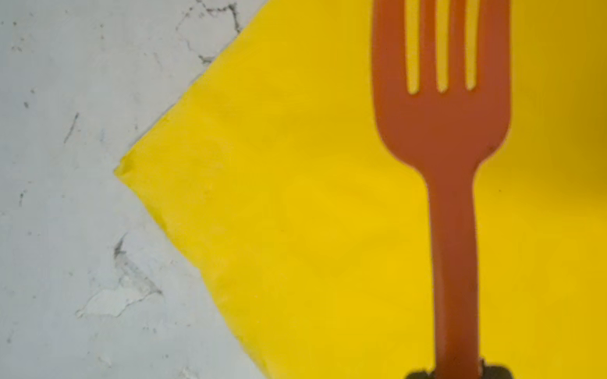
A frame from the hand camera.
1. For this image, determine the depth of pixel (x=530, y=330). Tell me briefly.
The distance between the lens and pixel (x=530, y=330) is 15.6 centimetres.
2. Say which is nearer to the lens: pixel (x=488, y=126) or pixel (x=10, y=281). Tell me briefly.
Measured from the camera, the closer of pixel (x=488, y=126) and pixel (x=10, y=281) is pixel (x=488, y=126).
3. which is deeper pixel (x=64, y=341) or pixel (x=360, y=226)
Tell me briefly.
Of the two, pixel (x=64, y=341) and pixel (x=360, y=226), the farther is pixel (x=64, y=341).
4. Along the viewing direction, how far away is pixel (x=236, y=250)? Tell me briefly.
Seen from the camera, pixel (x=236, y=250) lies at a depth of 20.3 centimetres.
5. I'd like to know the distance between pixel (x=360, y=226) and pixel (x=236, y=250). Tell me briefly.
The distance separating pixel (x=360, y=226) and pixel (x=236, y=250) is roughly 4.9 centimetres.
